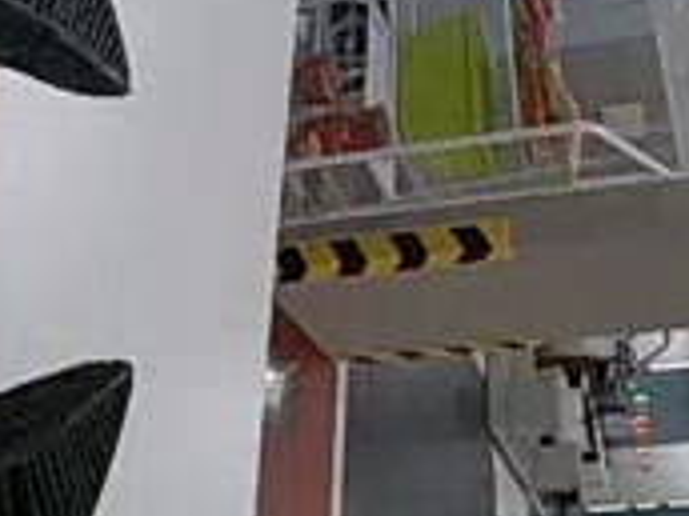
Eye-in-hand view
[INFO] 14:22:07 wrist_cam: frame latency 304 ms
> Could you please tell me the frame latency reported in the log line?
304 ms
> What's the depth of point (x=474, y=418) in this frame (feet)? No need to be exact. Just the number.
21
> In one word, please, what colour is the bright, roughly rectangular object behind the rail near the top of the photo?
Green
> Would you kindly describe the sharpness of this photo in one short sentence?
The photo is blurry and lacks fine detail.
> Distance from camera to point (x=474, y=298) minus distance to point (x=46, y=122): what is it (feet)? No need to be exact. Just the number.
8
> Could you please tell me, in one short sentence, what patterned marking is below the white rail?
A strip with a chevron pattern is below the white rail.
